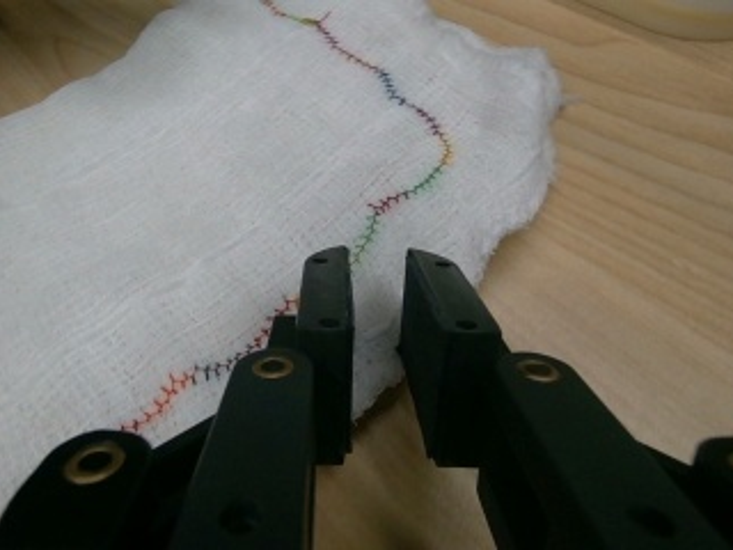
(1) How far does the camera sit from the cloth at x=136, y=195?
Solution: 12.6 cm
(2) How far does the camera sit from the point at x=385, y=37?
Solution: 16.1 cm
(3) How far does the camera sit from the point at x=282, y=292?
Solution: 10.6 cm
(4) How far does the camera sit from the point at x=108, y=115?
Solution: 14.6 cm
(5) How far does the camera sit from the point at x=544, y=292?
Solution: 12.2 cm
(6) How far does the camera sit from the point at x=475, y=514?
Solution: 9.7 cm
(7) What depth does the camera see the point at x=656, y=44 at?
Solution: 16.9 cm
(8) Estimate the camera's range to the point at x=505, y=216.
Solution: 11.5 cm
